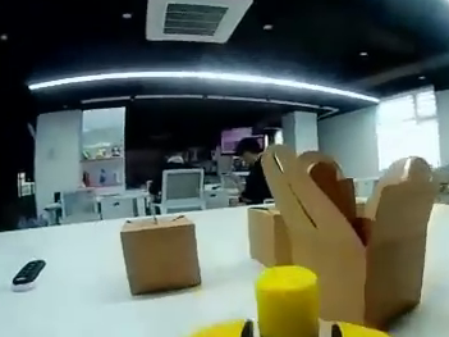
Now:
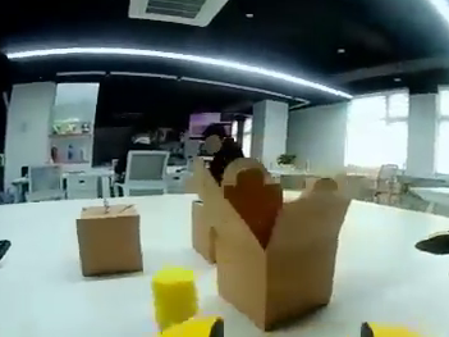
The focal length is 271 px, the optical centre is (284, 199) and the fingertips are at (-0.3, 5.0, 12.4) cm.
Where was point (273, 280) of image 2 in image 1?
[372, 280]
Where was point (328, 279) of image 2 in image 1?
[419, 276]
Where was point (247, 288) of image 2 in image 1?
[341, 291]
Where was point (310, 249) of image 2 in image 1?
[403, 243]
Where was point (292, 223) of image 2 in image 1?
[388, 214]
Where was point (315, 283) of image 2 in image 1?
[408, 281]
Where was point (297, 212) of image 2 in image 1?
[394, 200]
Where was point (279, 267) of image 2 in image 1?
[376, 264]
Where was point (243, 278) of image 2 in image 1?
[336, 281]
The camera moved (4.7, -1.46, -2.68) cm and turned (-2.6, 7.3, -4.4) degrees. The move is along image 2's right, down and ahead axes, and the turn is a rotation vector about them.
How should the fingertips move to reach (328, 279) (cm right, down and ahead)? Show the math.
In image 1: (419, 276)
Lens distortion: too large to triangulate
Depth by eye ≈ 28.1 cm
Right of the camera ≈ 4.7 cm
Down from the camera ≈ 8.6 cm
Offset = (right, down, depth) - fingertips = (4.7, 8.6, 28.1) - (-0.3, 5.0, 12.4) = (5.0, 3.6, 15.7) cm
Between the fingers? no
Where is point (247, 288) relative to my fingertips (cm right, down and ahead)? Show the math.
In image 1: (341, 291)
Lens distortion: too large to triangulate
Depth by eye ≈ 25.1 cm
Right of the camera ≈ -3.6 cm
Down from the camera ≈ 8.6 cm
Offset = (right, down, depth) - fingertips = (-3.6, 8.6, 25.1) - (-0.3, 5.0, 12.4) = (-3.3, 3.6, 12.7) cm
Between the fingers? no
